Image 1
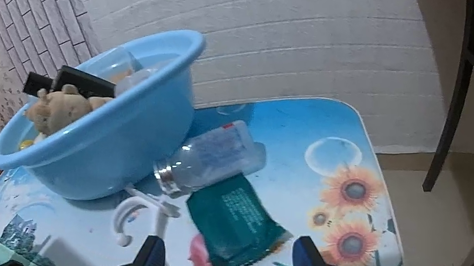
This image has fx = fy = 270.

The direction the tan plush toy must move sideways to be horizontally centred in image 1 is right.
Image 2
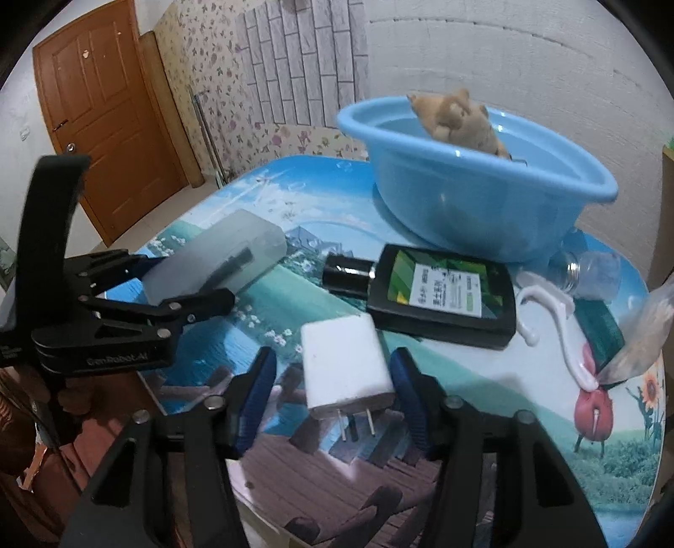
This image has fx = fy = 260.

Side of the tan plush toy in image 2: right.
